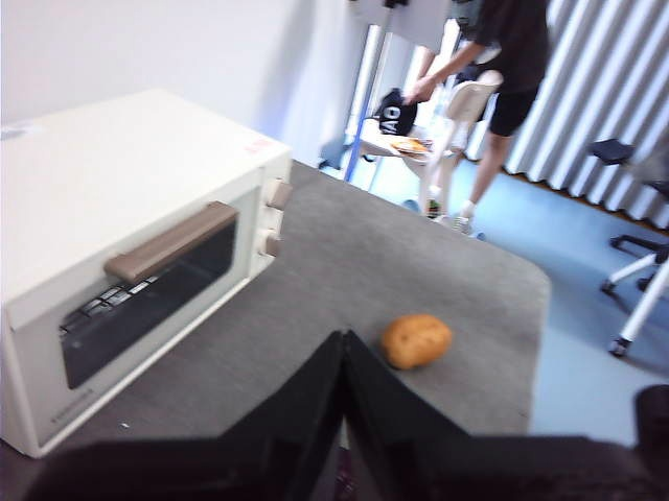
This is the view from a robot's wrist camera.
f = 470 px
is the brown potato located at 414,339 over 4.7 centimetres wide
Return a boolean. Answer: true
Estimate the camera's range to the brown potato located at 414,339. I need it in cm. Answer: 57.3 centimetres
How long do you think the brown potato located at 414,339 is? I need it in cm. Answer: 9.2 centimetres
